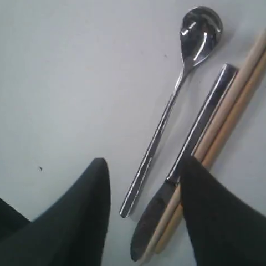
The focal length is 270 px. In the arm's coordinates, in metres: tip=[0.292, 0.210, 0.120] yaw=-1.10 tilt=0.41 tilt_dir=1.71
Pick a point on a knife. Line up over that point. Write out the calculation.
Knife: at (199, 127)
Spot straight below the gripper: (190, 129)
Error right in the picture ≈ 0.008 m
Error up in the picture ≈ 0.003 m
Picture right, in the arm's axes = (cos(yaw), sin(yaw)) = (cos(-1.10), sin(-1.10)) = (0.454, -0.891)
Picture up, in the arm's axes = (-sin(yaw), cos(yaw)) = (0.891, 0.454)
Move = error right * picture right + error up * picture up = 0.008 * (0.454, -0.891) + 0.003 * (0.891, 0.454) = (0.006, -0.006) m
Goal = tip + move = (0.292, 0.210) + (0.006, -0.006) = (0.298, 0.204) m
Length of the move = sqrt(0.006^2 + (-0.006)^2) = 0.008 m
Already lined up (within 0.02 m)? 0.008 < 0.02, so yes
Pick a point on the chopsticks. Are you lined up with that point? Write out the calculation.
Chopsticks: at (242, 95)
Spot straight below the gripper: (190, 129)
Error right in the picture ≈ 0.039 m
Error up in the picture ≈ 0.032 m
Picture right, in the arm's axes = (cos(yaw), sin(yaw)) = (cos(-1.10), sin(-1.10)) = (0.454, -0.891)
Picture up, in the arm's axes = (-sin(yaw), cos(yaw)) = (0.891, 0.454)
Move = error right * picture right + error up * picture up = 0.039 * (0.454, -0.891) + 0.032 * (0.891, 0.454) = (0.046, -0.020) m
Goal = tip + move = (0.292, 0.210) + (0.046, -0.020) = (0.338, 0.190) m
Length of the move = sqrt(0.046^2 + (-0.020)^2) = 0.050 m
Lined up (within 0.02 m)? 0.050 >= 0.02, so no
